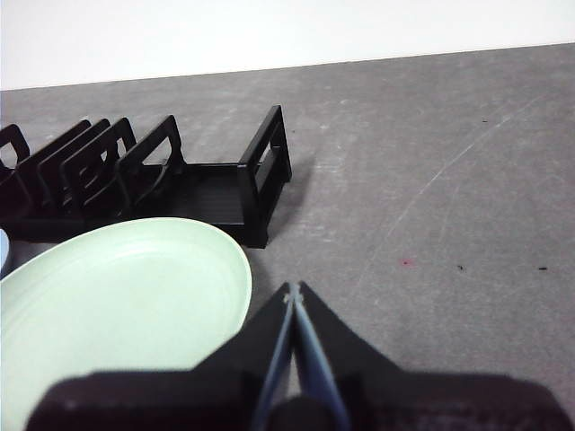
**Would you say the plate @ (148, 294) is left or right of the gripper? Reply in plain English.**
Left, no doubt.

**how far ahead along the gripper direction is the plate @ (148, 294)
Measure in centimeters. Reply in plain English.**
I'd say 15.2 centimeters.

